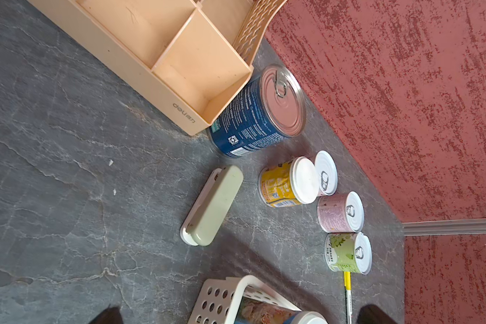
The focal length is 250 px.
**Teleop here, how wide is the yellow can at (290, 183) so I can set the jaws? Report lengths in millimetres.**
approx. 62 millimetres

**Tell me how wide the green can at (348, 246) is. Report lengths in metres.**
approx. 0.096 metres

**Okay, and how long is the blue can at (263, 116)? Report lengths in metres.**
approx. 0.131 metres

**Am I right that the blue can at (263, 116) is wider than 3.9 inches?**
no

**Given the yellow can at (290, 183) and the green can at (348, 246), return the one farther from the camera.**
the green can

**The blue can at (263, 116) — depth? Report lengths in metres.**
approx. 0.275 metres

